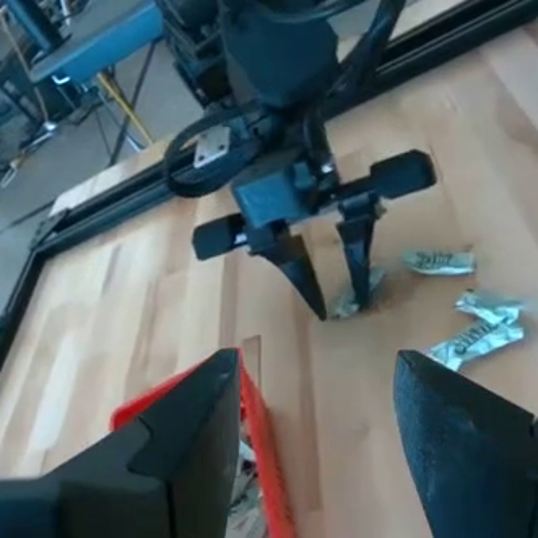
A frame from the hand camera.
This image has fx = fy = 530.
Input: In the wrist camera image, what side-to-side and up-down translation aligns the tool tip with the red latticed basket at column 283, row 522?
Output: It needs 4 mm to the left and 179 mm down.
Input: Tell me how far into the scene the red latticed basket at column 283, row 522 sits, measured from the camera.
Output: I'd say 304 mm.
